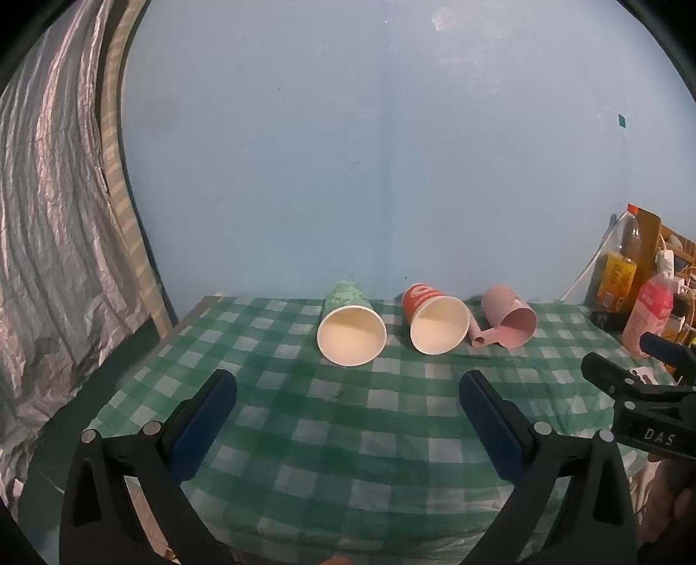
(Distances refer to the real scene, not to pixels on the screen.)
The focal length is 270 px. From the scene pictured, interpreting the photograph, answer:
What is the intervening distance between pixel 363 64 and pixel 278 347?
463 millimetres

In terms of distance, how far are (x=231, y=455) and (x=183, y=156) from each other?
498 mm

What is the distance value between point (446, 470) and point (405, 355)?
17.9cm

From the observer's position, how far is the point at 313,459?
8.59 inches

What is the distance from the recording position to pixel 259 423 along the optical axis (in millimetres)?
253

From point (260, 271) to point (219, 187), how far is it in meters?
0.18

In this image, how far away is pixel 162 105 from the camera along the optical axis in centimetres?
33.6

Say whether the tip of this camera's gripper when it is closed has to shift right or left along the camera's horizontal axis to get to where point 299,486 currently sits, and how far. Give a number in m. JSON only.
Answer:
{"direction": "left", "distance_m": 0.042}

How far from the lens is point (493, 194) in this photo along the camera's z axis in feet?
1.28

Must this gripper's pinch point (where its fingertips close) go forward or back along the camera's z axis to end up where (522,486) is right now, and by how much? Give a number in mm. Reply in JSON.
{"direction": "back", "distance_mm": 90}

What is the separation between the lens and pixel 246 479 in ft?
0.63

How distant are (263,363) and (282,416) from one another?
3.75 inches

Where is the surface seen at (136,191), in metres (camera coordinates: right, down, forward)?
(-0.463, -0.226, 0.423)

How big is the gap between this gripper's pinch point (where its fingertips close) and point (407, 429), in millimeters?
173

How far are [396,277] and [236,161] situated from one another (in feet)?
1.16

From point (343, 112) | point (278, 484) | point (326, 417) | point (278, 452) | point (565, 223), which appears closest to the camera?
point (278, 484)

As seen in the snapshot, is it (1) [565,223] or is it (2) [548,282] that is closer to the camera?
(1) [565,223]

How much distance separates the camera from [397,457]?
220 mm

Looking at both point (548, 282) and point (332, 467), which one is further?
point (548, 282)

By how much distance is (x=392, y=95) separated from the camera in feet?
1.09

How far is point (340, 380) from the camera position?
0.32 meters

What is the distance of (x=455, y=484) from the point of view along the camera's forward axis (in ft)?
0.61

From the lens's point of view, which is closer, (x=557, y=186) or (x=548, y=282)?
(x=557, y=186)

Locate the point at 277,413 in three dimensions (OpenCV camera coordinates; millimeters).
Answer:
(-76, 132, 267)

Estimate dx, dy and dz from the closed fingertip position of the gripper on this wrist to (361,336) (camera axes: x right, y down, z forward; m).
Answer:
(0.021, 0.024, 0.230)

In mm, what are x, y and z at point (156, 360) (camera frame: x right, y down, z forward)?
(-290, 103, 325)

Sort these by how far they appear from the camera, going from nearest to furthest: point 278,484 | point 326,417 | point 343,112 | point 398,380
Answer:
point 278,484, point 326,417, point 398,380, point 343,112
